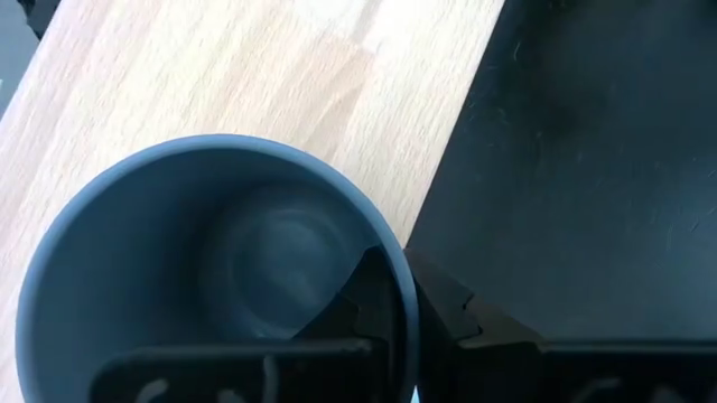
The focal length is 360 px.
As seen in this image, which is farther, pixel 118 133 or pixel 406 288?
pixel 118 133

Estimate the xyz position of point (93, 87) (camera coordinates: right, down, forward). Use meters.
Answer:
(-0.132, -0.058, 0.177)

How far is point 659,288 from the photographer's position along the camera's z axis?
12.89 inches

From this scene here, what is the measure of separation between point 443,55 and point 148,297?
169 mm

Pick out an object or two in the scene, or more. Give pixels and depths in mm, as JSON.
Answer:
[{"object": "grey-blue mug", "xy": [213, 281], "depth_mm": 148}]

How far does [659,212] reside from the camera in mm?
332

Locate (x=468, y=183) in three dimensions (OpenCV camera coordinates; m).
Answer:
(0.097, -0.020, 0.327)

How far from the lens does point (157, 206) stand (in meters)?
0.11

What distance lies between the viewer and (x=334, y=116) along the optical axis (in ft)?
0.59

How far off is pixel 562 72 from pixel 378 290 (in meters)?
0.35

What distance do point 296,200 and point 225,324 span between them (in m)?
0.06

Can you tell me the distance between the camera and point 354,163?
0.18 m

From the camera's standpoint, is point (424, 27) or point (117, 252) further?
point (424, 27)

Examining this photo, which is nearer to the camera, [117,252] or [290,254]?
[117,252]

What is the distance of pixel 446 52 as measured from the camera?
186 mm

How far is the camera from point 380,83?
183 mm

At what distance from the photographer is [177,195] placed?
0.11 meters

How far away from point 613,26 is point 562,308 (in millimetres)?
270
